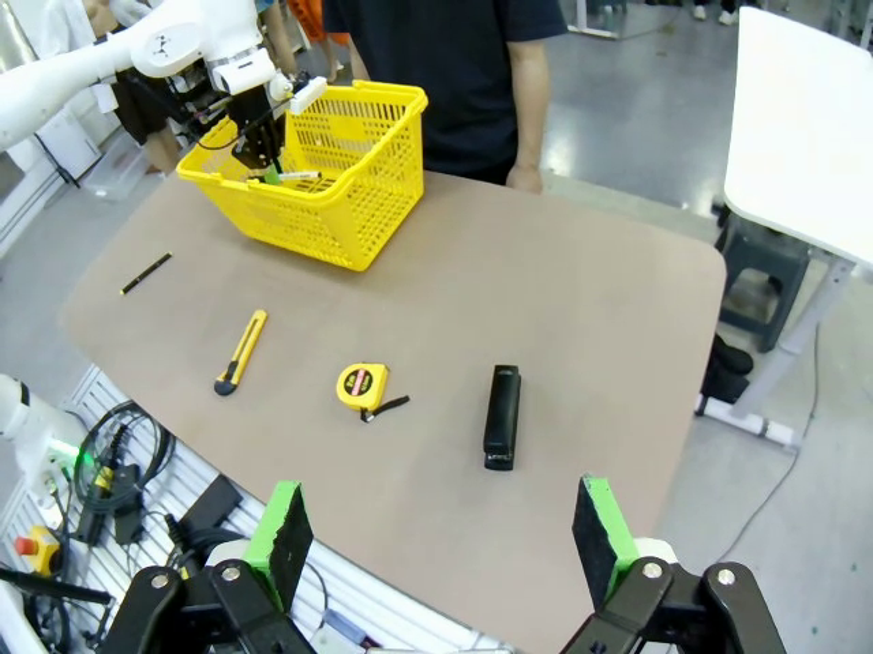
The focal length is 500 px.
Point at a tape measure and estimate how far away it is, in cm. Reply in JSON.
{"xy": [362, 382], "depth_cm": 61.5}
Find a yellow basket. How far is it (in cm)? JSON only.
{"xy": [359, 135], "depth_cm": 77.2}
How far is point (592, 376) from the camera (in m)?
0.580
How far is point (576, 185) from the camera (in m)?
2.063
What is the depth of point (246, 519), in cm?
71.0
